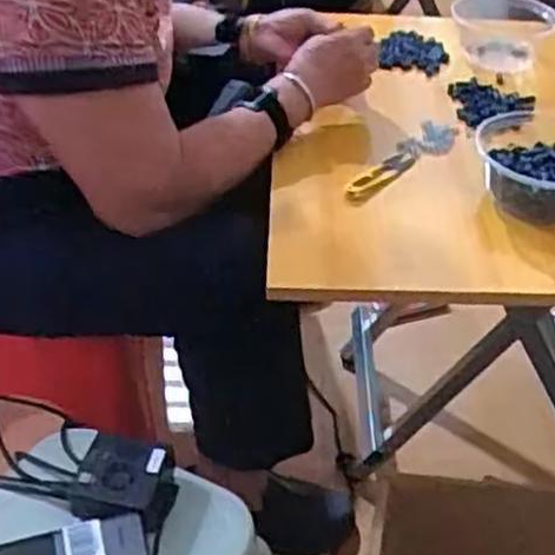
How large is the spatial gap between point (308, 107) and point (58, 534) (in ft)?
1.712

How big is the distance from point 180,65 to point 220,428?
0.527 metres

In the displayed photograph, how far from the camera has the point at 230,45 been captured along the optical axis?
1147 mm

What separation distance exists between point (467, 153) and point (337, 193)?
178 millimetres

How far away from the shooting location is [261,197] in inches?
36.15

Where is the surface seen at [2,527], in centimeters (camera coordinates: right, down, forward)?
(-25.4, 23.1, 82.7)

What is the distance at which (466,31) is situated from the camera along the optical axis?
1152 millimetres

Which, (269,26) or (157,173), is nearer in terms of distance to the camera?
(157,173)

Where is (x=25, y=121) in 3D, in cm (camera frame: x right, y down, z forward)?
(-24.9, -15.4, 85.4)

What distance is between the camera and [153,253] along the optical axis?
88.8 cm

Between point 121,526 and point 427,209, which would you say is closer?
point 121,526

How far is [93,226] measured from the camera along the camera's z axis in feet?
2.884

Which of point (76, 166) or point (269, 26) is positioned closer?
point (76, 166)

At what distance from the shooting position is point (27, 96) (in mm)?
826

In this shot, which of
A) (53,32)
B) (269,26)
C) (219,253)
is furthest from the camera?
(269,26)

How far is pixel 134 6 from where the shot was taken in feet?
2.924

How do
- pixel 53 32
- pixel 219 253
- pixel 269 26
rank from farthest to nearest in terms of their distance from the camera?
pixel 269 26
pixel 219 253
pixel 53 32

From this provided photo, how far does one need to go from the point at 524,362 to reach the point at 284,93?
1.946 feet

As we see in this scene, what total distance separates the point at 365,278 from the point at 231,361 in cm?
22.5

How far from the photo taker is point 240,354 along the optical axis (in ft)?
3.091

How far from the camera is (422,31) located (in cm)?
122.5

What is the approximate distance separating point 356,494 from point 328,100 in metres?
0.544

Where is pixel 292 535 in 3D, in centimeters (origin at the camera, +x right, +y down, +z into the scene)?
(2.2, 34.8, 117.8)
